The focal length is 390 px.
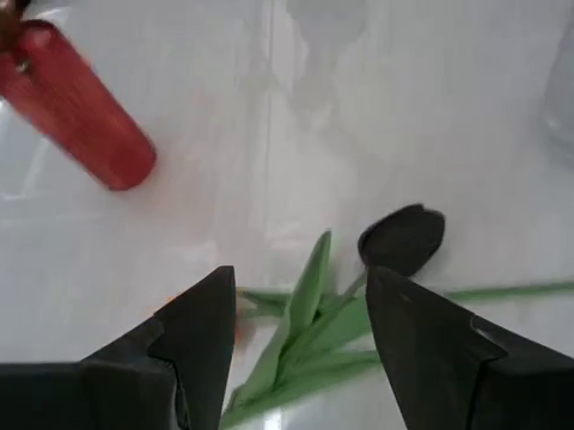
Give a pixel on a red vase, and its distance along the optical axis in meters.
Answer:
(71, 108), 0.227 meters

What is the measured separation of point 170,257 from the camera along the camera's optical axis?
0.260 m

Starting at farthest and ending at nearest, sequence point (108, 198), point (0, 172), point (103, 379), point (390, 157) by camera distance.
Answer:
point (0, 172)
point (108, 198)
point (390, 157)
point (103, 379)

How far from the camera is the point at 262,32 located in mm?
346

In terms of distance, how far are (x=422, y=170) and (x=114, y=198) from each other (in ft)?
0.740

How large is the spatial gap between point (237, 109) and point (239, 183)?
7.1 cm

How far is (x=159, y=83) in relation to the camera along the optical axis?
0.347 meters

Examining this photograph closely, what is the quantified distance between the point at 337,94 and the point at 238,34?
0.126m

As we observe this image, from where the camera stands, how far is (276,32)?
342 mm

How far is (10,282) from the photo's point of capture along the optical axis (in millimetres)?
278

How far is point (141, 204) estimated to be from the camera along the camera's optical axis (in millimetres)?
286

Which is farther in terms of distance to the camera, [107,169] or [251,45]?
[251,45]

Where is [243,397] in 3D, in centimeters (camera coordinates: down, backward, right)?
(9.7, -20.4, -2.4)

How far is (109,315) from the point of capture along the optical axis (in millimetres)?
248

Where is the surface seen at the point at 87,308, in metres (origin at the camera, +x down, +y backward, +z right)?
(0.064, -0.254, -0.136)

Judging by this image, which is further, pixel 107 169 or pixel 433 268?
pixel 107 169

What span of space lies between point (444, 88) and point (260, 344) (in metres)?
0.212

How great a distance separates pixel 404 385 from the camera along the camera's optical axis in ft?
0.279
